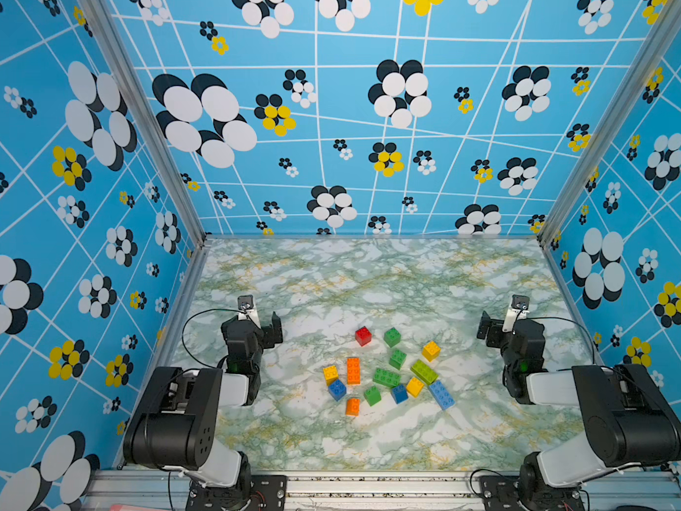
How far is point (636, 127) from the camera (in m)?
0.873
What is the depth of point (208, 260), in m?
1.175
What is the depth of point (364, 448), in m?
0.815
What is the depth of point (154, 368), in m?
0.989
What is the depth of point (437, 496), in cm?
76.2
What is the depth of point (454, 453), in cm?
80.6
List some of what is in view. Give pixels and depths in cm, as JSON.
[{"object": "small blue lego brick", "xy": [399, 394], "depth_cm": 87.8}, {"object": "small green lego brick", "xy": [372, 394], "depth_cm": 87.2}, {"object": "green long lego brick", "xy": [383, 377], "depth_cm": 90.1}, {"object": "yellow lego brick", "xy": [415, 386], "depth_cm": 88.1}, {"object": "orange long lego brick", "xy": [352, 364], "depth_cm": 92.3}, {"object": "yellow lego brick", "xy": [331, 374], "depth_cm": 88.4}]
